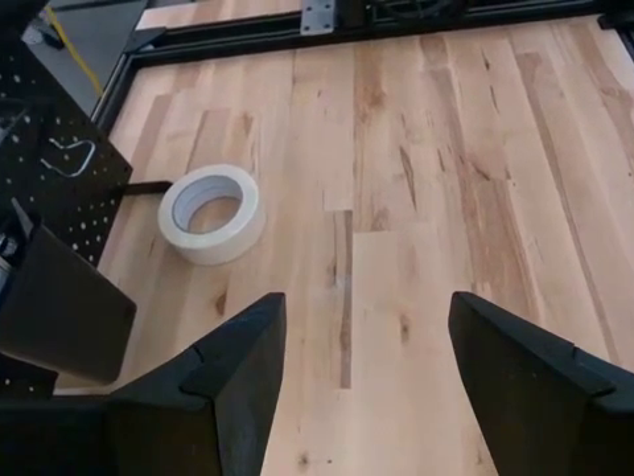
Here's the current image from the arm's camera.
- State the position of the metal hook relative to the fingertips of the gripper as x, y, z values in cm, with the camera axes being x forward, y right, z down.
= (31.9, -28.5, -11.5)
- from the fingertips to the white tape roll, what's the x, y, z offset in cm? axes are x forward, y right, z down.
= (39.1, -15.2, -8.8)
